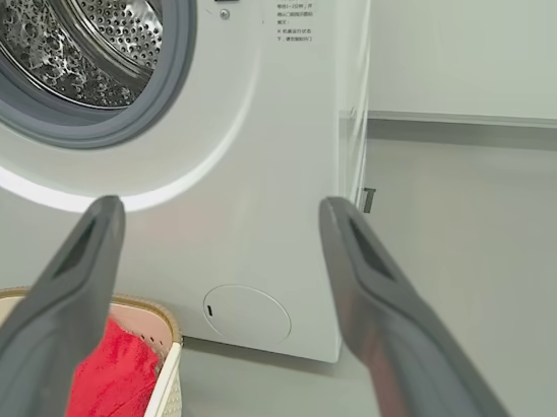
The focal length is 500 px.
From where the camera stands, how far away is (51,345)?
71 millimetres

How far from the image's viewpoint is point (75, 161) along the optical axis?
20.90 inches

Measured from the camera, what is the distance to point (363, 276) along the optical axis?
94 millimetres

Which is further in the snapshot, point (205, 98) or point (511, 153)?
point (511, 153)

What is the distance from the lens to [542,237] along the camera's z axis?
0.842 metres

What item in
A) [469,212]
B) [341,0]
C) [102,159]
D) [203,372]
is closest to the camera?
[341,0]

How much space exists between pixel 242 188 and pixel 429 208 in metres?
0.523

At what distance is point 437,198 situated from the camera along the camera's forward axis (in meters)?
0.944

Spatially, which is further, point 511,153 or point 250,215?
point 511,153

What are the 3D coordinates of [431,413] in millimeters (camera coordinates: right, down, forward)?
(20, 27, 69)

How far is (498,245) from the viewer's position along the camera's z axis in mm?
833

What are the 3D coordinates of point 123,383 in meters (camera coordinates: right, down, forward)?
(-0.158, 0.178, 0.488)

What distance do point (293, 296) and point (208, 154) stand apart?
0.611 feet

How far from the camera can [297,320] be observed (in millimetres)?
580

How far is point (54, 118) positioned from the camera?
0.523 m

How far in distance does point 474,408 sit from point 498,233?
84.8 cm

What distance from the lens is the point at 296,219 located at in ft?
1.631

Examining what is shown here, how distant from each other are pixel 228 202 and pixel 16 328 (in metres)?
0.428

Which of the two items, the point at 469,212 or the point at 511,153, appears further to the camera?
the point at 511,153

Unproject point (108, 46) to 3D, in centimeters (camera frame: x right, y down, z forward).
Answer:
(-28.1, -26.9, 78.4)

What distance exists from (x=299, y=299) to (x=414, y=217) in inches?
16.01

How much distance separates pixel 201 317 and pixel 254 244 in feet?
0.476

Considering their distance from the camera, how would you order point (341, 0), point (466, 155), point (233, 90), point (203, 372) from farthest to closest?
1. point (466, 155)
2. point (203, 372)
3. point (233, 90)
4. point (341, 0)
